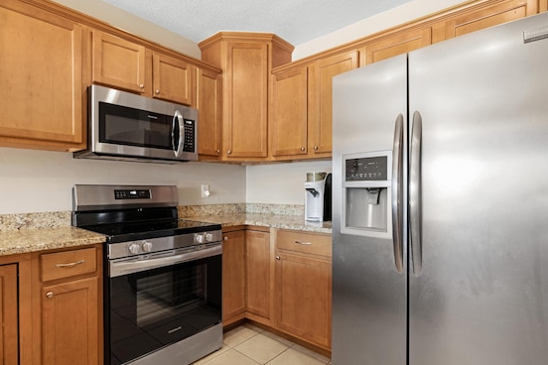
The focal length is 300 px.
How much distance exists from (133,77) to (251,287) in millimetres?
1791

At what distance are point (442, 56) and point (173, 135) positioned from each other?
1.72m

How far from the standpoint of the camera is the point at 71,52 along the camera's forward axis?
69.3 inches

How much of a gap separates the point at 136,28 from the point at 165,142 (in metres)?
1.04

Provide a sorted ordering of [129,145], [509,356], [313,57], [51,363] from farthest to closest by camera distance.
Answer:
[313,57]
[129,145]
[51,363]
[509,356]

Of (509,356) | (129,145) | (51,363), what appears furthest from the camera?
(129,145)

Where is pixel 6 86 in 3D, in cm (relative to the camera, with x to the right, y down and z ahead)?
(-140, -50, 153)

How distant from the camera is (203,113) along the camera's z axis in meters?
2.50

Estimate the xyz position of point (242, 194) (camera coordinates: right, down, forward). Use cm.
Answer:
(-34, 14, 321)

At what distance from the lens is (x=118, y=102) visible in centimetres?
190

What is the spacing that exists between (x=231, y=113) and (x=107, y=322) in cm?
181

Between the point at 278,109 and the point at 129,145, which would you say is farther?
the point at 278,109

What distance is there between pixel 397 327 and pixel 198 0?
245 centimetres

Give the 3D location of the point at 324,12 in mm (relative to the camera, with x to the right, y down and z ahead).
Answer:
(389, -1334, 2386)

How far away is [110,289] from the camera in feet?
5.23

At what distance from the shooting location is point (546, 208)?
114 cm

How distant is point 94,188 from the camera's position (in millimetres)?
2051

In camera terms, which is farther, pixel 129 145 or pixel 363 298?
pixel 129 145

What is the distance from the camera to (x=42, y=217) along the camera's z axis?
1873mm

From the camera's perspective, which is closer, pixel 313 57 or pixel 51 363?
pixel 51 363

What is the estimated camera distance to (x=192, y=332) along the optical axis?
1980 millimetres

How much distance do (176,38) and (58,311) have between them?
7.60 feet

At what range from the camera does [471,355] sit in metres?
1.27
